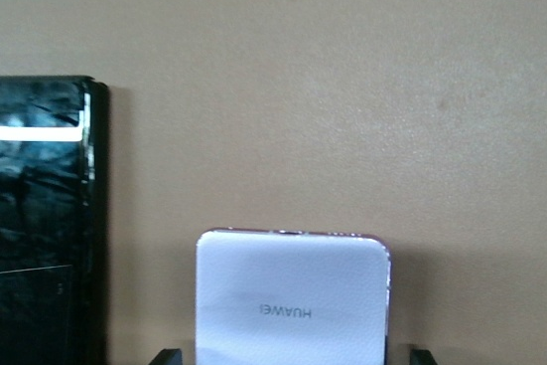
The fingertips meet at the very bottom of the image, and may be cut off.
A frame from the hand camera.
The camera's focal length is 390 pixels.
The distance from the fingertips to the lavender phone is 2.9cm.
